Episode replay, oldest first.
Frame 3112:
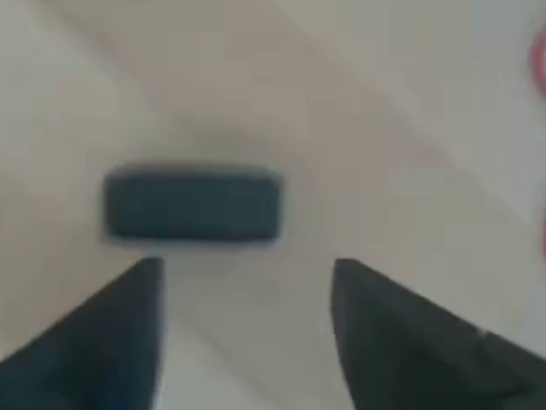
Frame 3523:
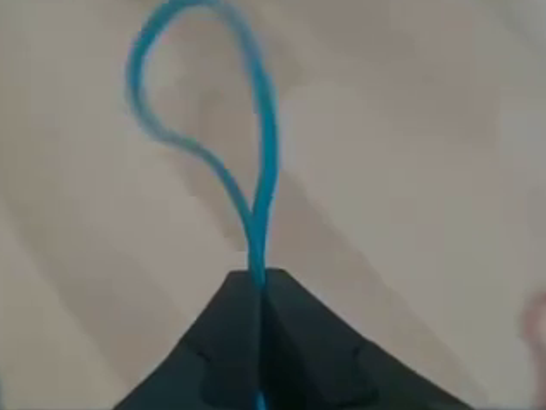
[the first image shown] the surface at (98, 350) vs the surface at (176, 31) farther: surface at (176, 31)
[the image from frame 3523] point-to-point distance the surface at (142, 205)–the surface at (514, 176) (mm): 193
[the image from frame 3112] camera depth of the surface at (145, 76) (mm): 169
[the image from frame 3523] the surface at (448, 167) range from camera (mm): 303
